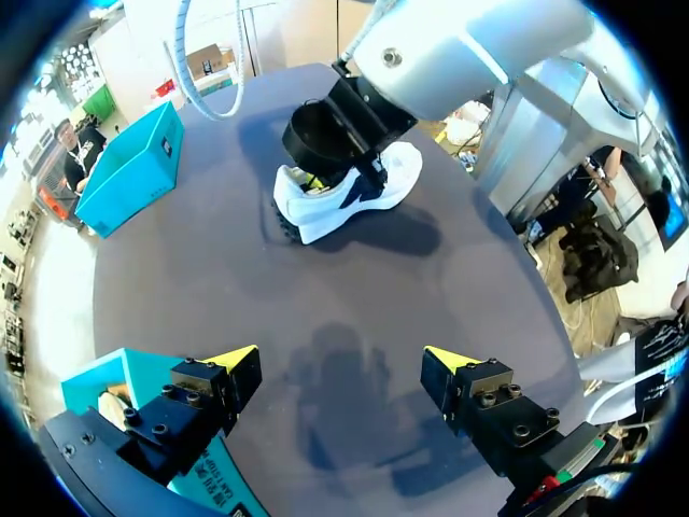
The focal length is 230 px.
Prompt: What depth would a depth sensor at the camera report for the surface at (393, 311)?
Response: Approximately 31.4 cm.

Prompt: Okay, the surface at (488, 179) versus the surface at (525, 313): which one's closer to the camera?
Response: The surface at (525, 313).

Prompt: Where along the depth axis is the surface at (525, 354), counting from the camera?
Response: Approximately 27.6 cm.

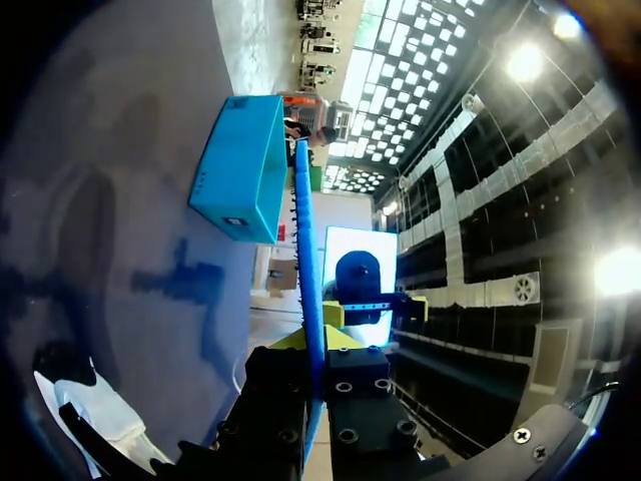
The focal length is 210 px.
Prompt: What depth would a depth sensor at the camera report for the surface at (428, 250)?
Response: Approximately 627.5 cm.

Prompt: Okay, the surface at (472, 174) versus the surface at (498, 263): which one's closer to the camera?
Response: The surface at (498, 263).

Prompt: Where along the depth axis is the surface at (494, 278), counting from the camera?
Response: Approximately 378.4 cm.

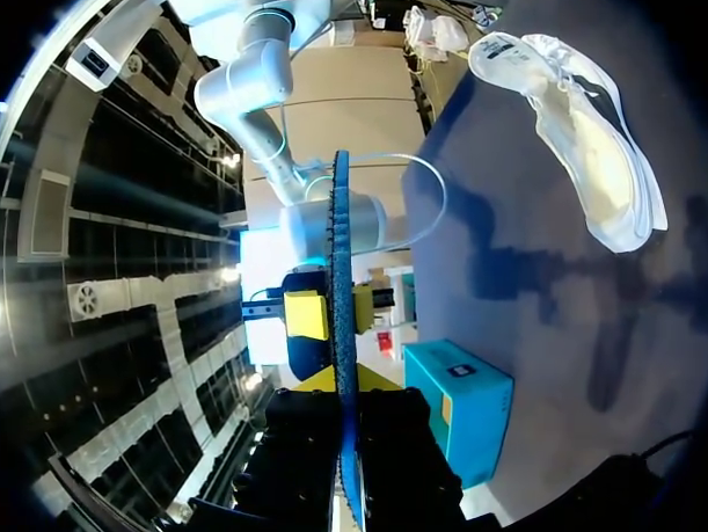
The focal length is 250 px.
Prompt: What depth would a depth sensor at the camera report for the surface at (354, 125)?
Response: Approximately 209.0 cm.

Prompt: Okay, the surface at (206, 266) versus the surface at (174, 409): which one's closer to the camera?
Response: The surface at (174, 409).

Prompt: Where along the depth axis is the surface at (327, 68), counting from the camera?
Response: Approximately 200.9 cm.

